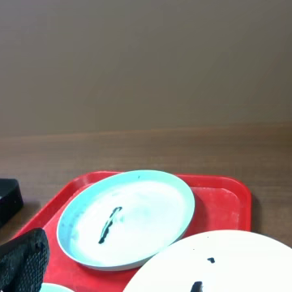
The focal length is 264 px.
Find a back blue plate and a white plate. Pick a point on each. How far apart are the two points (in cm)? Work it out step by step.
Back blue plate: pixel (126, 218), depth ≈ 37.3 cm
White plate: pixel (229, 264), depth ≈ 27.2 cm
Gap in the image plane ≈ 12.8 cm
Depth gap = 37.3 - 27.2 = 10.1 cm
Total distance = √(gap in the image plane² + depth gap²) = √(12.8² + 10.1²) = 16.3 cm
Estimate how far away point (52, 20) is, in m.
0.562
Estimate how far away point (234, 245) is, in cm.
27.8
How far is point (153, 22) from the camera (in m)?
0.534
